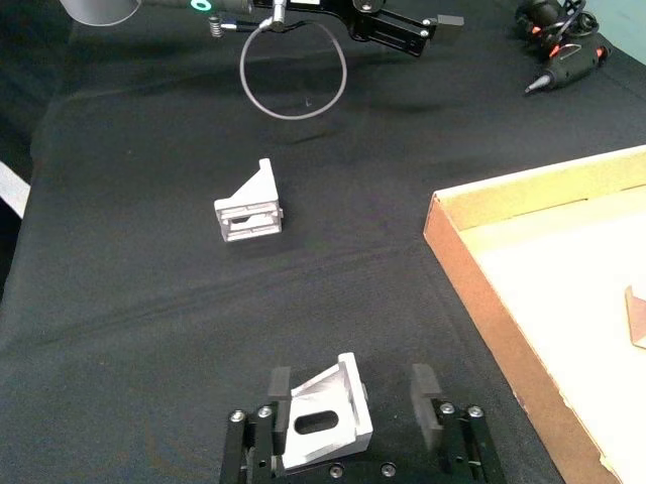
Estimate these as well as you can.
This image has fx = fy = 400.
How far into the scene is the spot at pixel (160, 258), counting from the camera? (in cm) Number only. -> 26.7
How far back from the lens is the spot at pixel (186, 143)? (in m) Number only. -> 0.343
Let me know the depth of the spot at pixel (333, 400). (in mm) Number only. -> 197
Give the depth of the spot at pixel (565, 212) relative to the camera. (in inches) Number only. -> 11.3
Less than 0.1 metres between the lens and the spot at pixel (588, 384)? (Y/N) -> N.
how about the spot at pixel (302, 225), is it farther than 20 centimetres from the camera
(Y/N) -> Y.
